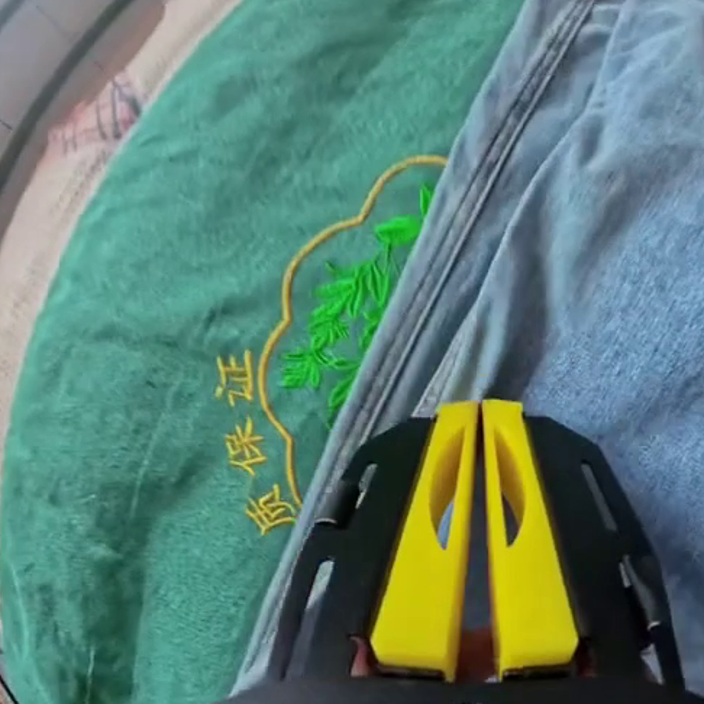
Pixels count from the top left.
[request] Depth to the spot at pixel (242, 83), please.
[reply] 15.0 inches
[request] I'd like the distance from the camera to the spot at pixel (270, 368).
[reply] 12.4 inches
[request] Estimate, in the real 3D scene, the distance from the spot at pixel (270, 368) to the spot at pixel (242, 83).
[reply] 11.7 inches
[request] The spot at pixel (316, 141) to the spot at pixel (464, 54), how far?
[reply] 6.1 inches
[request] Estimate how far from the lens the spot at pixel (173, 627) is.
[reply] 12.6 inches
